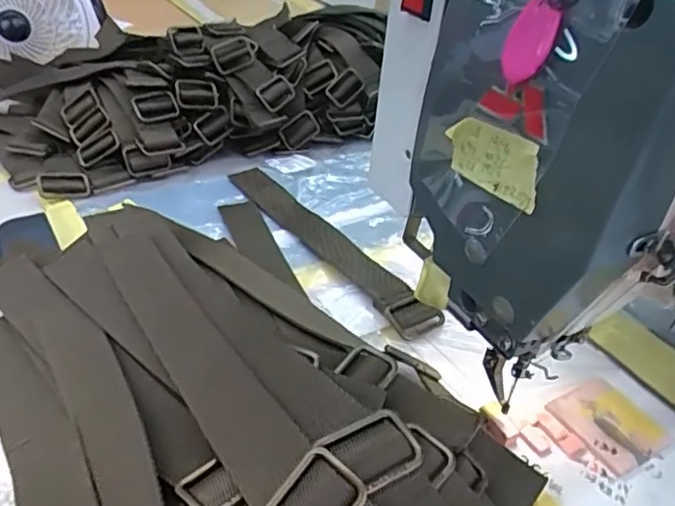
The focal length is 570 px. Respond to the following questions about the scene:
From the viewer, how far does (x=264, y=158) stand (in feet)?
1.996

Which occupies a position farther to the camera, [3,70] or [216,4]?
[216,4]

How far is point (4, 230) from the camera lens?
47.1cm

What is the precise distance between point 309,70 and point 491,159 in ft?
1.496

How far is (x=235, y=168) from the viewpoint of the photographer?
0.595 metres

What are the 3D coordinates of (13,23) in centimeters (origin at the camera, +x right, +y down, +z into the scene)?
(-43.9, -31.1, 77.5)

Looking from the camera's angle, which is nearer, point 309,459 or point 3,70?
point 309,459

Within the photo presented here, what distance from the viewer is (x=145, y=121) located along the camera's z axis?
56.2 cm

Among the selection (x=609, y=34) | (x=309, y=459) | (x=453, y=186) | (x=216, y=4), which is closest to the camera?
(x=609, y=34)

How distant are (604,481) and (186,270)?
28.7 cm

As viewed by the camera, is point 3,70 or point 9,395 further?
point 3,70

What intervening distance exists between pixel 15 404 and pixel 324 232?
258mm

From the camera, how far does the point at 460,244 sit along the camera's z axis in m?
0.266

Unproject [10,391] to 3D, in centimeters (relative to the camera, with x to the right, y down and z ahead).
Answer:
(-19.1, 8.1, 33.4)

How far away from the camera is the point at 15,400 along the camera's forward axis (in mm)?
327

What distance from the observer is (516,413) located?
1.131 ft

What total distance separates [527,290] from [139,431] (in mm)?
196

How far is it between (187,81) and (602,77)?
476 mm

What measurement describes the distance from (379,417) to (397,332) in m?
0.149

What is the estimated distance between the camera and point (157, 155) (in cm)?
54.9

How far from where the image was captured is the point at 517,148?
8.58 inches

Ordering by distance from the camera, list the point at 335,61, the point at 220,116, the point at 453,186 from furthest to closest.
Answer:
the point at 335,61 → the point at 220,116 → the point at 453,186

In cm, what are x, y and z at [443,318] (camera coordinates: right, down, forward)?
(7.6, 4.8, 41.2)
